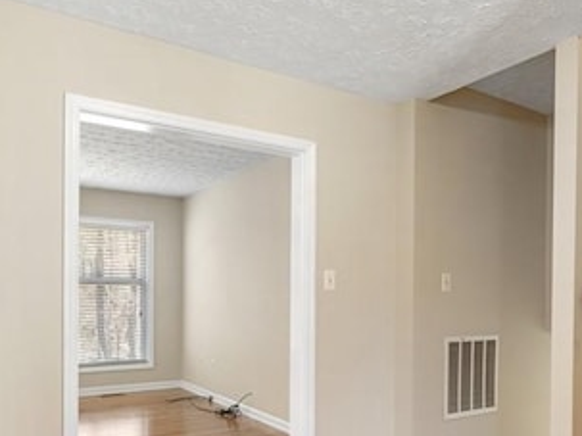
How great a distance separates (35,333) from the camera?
2.54 m

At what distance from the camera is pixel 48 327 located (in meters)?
2.58

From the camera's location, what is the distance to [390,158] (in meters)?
3.74

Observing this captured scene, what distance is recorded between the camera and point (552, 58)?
11.1 ft

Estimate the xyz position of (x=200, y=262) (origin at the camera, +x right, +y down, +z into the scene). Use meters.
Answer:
(-1.06, 0.56, 6.82)

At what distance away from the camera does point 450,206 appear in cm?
375

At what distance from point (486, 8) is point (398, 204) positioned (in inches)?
56.9

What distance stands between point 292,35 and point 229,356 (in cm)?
393

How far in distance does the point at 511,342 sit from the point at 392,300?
114cm

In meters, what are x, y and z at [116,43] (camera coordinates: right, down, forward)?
(-0.82, -0.81, 2.88)

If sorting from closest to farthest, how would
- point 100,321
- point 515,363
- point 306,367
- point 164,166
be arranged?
point 306,367
point 515,363
point 164,166
point 100,321

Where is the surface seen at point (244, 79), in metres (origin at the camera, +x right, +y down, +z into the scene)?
(-0.24, -0.74, 3.23)

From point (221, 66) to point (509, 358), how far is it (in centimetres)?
286

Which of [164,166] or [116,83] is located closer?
[116,83]

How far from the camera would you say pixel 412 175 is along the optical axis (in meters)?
3.63

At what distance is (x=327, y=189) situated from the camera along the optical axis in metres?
3.45

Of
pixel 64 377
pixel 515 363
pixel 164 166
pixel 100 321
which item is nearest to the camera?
pixel 64 377

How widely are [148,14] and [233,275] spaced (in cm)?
364

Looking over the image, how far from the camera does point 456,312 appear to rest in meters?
3.71

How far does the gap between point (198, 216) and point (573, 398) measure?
5.07m

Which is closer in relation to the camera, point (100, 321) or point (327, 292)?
point (327, 292)

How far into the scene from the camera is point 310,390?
3.24m
